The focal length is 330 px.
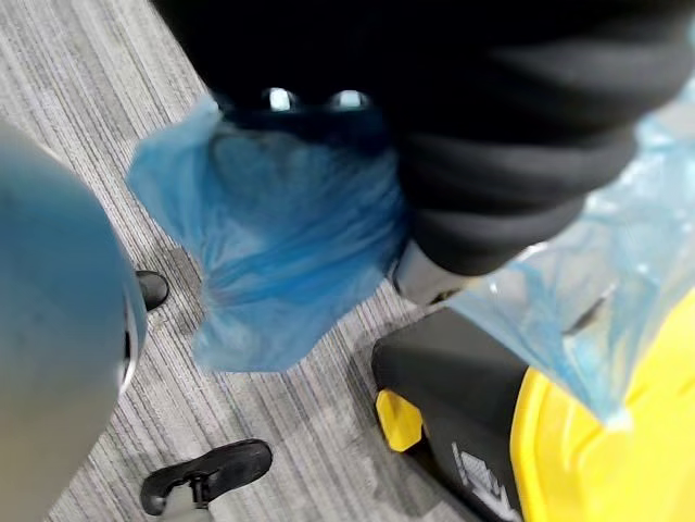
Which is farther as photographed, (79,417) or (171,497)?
(171,497)

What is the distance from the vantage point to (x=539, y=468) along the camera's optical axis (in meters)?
0.271

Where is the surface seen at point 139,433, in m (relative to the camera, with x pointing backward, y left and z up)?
(-0.515, 0.346, -0.257)

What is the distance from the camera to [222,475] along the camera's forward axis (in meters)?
0.533

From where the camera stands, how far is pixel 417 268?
0.297 feet

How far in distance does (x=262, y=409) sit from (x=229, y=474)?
10.7 centimetres

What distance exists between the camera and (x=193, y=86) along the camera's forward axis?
561 millimetres

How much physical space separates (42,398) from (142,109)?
563 millimetres

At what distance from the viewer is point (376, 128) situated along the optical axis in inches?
3.06

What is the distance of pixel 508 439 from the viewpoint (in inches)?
11.66

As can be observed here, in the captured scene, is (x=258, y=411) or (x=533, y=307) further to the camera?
(x=258, y=411)

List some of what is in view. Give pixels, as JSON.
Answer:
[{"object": "blue bag", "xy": [294, 238]}]

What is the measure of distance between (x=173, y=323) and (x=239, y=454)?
245 mm

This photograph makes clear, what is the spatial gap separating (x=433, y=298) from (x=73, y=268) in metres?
0.149

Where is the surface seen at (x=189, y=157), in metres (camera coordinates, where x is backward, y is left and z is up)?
(-0.089, 0.046, 0.031)

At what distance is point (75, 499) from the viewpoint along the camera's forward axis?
48.1 centimetres

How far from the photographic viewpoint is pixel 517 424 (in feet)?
0.916

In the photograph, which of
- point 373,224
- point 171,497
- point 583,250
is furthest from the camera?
point 171,497
